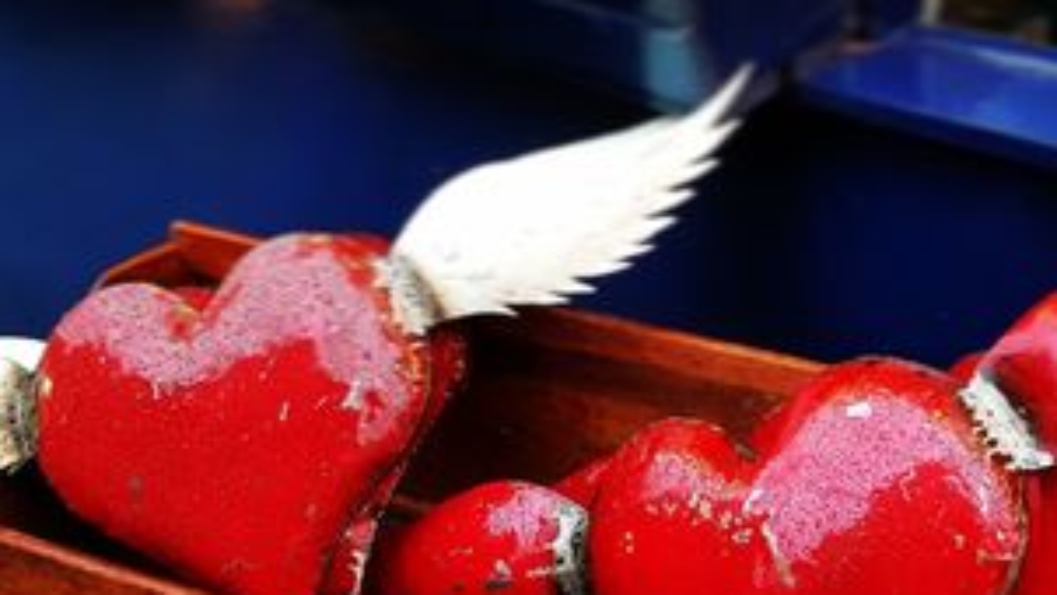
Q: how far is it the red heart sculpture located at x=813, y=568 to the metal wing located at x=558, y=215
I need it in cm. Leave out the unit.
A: 25.1
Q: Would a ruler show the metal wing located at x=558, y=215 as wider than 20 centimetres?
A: no
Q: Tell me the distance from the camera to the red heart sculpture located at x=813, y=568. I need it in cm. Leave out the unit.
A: 101.5
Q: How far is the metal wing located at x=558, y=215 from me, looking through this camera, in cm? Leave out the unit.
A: 113.3
